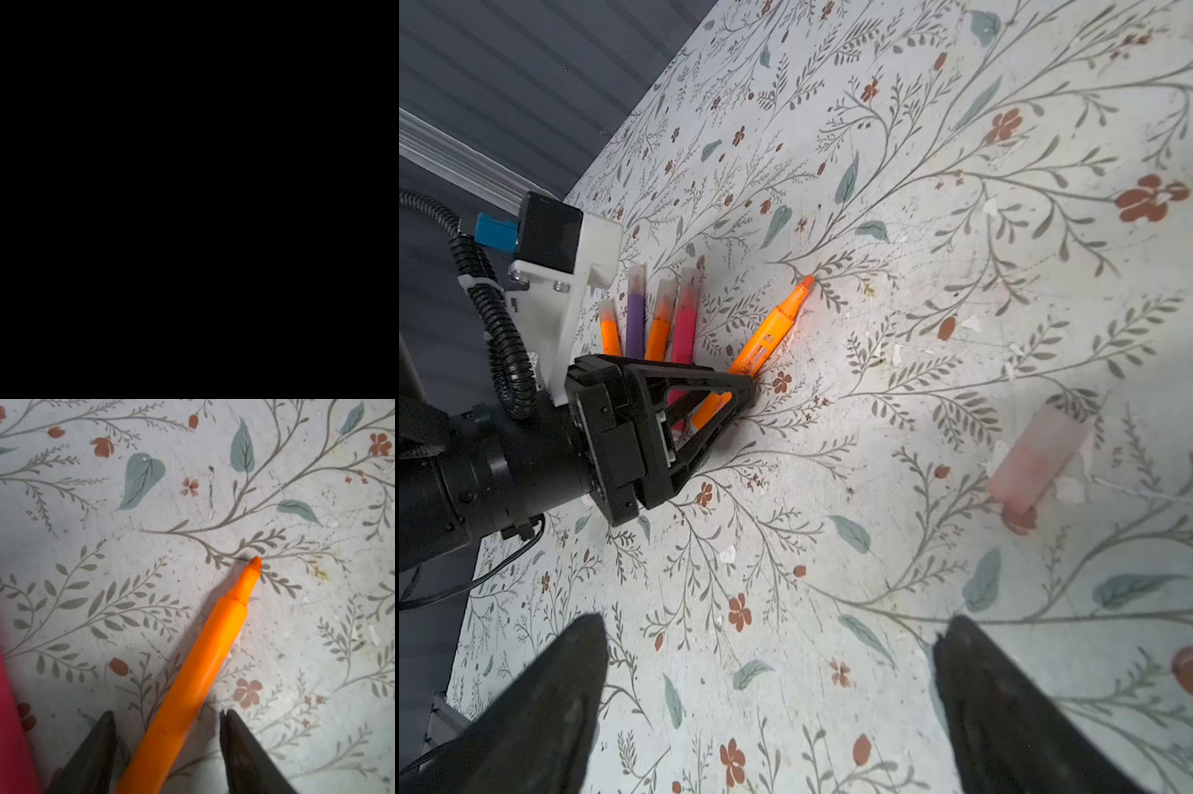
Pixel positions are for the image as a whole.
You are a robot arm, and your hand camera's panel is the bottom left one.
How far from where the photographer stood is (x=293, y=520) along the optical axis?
0.131 m

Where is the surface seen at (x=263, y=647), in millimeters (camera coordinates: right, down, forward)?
(32, 24, 117)

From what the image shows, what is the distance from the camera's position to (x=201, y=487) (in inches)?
4.75

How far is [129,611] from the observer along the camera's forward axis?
0.103 m

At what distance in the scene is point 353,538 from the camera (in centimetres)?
13.8

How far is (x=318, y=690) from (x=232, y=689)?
0.045m

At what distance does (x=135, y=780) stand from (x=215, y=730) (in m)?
0.040

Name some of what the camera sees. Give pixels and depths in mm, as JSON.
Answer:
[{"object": "uncapped orange pen", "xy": [197, 672], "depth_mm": 95}]

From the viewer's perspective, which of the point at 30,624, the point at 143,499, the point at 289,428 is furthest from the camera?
the point at 289,428

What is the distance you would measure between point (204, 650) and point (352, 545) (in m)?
0.105

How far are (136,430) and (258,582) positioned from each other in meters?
0.100

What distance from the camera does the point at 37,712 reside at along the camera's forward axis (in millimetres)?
88

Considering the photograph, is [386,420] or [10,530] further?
[386,420]

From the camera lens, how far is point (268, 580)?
0.401 ft

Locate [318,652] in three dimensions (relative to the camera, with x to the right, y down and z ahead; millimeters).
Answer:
(61, 27, 123)

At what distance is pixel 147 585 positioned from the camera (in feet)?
0.350

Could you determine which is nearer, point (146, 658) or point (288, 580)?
point (146, 658)

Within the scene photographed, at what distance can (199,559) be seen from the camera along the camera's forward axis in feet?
0.377
